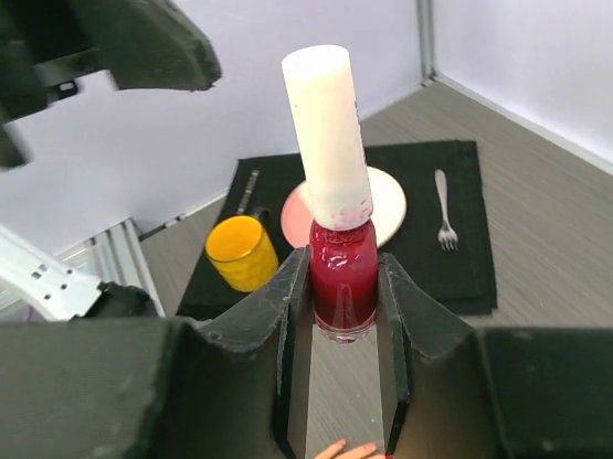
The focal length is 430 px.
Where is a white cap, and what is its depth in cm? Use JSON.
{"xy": [326, 128], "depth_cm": 9.7}
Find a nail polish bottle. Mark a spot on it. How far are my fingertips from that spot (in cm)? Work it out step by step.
Where the fingertips would meet: pixel (346, 262), depth ~ 14.9 cm
Nail polish bottle: pixel (342, 277), depth ~ 11.8 cm
Ahead = object depth - fingertip depth = 11.8 - 14.9 = -3.1 cm
Right of the fingertips ~ 0.0 cm
Down from the fingertips ~ 0.0 cm
Distance = sqrt(ahead**2 + right**2 + down**2) = sqrt((-3.1)**2 + 0.0**2 + 0.0**2) = 3.1 cm
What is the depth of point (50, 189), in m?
0.726
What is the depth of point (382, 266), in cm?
12.8
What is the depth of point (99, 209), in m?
0.794
